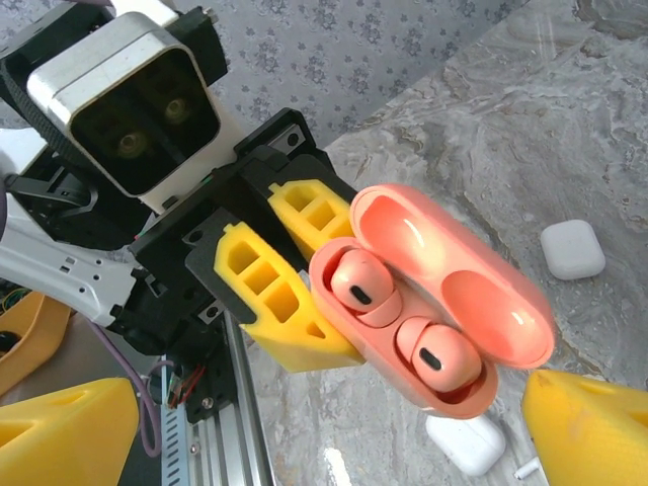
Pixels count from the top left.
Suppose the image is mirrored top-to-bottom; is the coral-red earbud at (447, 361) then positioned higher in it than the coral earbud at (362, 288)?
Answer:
yes
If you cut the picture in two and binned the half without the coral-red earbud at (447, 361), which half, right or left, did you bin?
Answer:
left
